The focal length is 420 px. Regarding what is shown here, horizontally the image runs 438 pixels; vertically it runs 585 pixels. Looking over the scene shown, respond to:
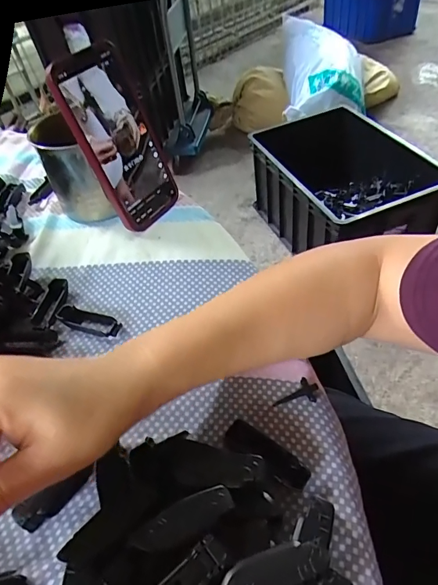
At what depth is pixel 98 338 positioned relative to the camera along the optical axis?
34.3cm

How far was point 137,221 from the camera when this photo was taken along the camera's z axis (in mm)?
428

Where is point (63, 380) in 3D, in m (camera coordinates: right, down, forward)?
(-0.073, 0.041, 0.198)

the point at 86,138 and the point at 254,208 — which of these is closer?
the point at 86,138

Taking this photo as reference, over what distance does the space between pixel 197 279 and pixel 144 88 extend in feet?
5.502

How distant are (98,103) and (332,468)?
1.158ft

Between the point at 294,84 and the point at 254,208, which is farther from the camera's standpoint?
the point at 294,84

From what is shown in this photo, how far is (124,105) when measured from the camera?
39.9 cm

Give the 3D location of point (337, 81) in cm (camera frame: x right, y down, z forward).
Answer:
(55.5, -99.1, 197.2)

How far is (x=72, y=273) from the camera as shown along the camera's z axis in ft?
1.310

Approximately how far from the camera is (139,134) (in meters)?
0.417

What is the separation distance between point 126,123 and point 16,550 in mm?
351

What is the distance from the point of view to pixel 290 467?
24.8cm

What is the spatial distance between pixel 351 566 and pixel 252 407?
0.105 m

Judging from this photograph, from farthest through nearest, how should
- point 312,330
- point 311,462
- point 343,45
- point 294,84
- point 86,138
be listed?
1. point 294,84
2. point 343,45
3. point 86,138
4. point 312,330
5. point 311,462

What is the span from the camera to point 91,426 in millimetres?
198

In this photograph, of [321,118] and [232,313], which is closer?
[232,313]

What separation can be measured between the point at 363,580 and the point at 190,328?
160 mm

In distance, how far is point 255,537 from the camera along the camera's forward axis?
22.3 centimetres

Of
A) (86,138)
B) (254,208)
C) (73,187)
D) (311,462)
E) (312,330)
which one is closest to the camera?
(311,462)

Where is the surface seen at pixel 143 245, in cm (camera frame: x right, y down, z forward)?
(-7.5, -4.7, 41.5)

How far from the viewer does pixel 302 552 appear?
19.9 centimetres

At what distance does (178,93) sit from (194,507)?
2086 mm
